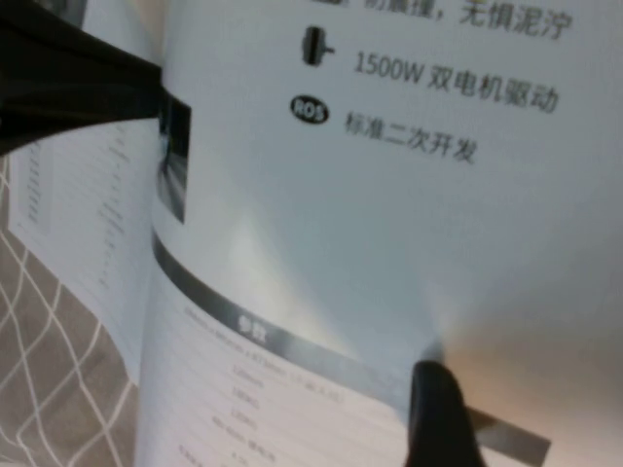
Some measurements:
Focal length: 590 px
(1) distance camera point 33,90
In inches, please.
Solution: approximately 8.5 inches
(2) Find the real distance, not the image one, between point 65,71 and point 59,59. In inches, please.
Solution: approximately 0.2 inches
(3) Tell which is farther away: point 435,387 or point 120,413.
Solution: point 120,413
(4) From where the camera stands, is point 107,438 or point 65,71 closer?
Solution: point 65,71
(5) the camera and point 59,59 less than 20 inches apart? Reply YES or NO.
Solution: YES
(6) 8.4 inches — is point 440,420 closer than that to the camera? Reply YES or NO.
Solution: YES
